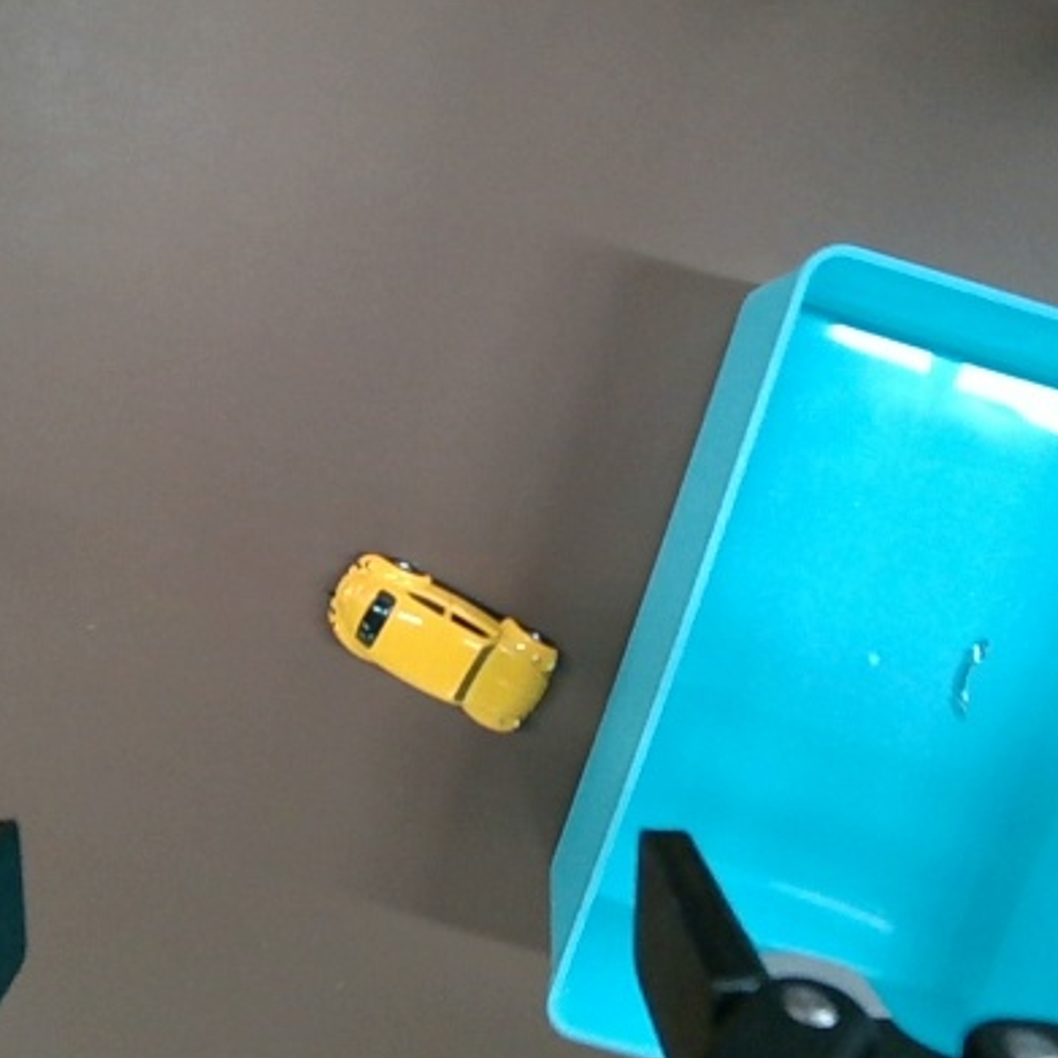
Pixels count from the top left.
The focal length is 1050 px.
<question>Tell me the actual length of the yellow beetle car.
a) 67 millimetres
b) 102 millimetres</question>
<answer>b</answer>
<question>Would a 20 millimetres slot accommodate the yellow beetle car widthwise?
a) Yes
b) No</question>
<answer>b</answer>
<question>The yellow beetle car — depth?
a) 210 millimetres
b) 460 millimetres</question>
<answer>b</answer>
